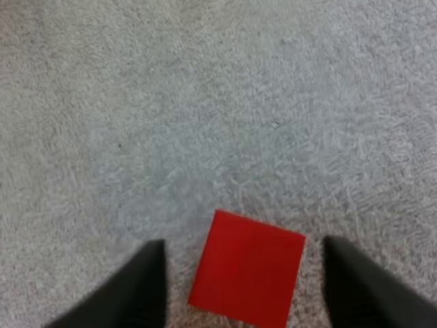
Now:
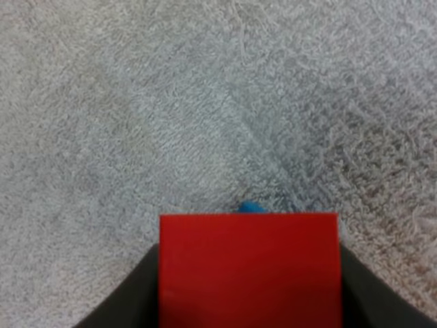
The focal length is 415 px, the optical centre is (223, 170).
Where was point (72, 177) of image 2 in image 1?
[37, 311]
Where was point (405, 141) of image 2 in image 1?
out of view
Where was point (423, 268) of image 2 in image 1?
out of view
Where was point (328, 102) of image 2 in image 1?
[302, 305]
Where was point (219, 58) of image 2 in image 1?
hidden
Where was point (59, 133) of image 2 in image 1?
[39, 262]
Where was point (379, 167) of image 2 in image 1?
out of view
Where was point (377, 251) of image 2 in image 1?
out of view
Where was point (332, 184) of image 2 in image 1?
out of view
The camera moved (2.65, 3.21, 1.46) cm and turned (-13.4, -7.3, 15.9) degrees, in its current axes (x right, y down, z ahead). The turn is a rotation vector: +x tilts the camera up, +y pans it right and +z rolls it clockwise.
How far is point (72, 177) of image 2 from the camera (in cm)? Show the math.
Same point in image 1: (37, 311)
Lens distortion: small
With the camera's turn undone = (37, 311) rotated by (13.4, 7.3, -15.9) degrees = (134, 240)
Shift in y = 240 - 177 = 63 px
Pixels from centre = 240 - 170 = 70 px
Depth = (focal length × move down - pixels from centre × move ahead) / shift = (415 × 3.21 - 70 × 1.46) / 63 = (1332.15 - 102.2) / 63 = 1229.95 / 63 = 19.5 cm
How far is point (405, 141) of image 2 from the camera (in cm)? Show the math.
Same point in image 1: out of view, so can't triangulate
Depth by eye ≈ 18.2 cm
